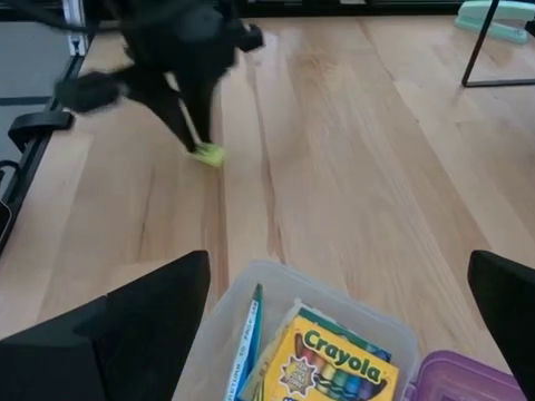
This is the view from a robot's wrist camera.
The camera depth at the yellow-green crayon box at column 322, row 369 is 20.9 cm.
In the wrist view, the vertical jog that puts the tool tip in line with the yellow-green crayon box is 10.9 cm down.
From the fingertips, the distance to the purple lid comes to 17.9 cm.
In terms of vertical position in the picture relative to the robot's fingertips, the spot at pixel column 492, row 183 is further up.
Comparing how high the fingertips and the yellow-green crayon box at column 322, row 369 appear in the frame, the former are higher.
